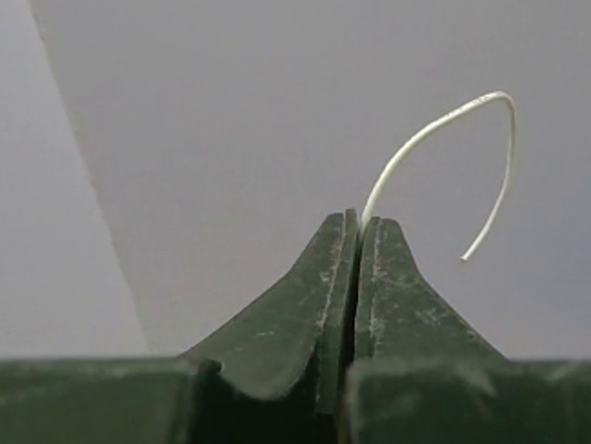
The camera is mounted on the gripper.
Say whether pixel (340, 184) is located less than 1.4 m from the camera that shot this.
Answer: yes
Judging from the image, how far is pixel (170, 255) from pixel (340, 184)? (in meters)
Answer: about 0.203 m
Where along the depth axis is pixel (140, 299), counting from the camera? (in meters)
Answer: about 0.815 m
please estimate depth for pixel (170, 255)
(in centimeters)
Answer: about 78.0 cm
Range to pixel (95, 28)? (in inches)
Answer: about 26.4 in
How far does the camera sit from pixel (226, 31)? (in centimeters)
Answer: about 64.8 cm
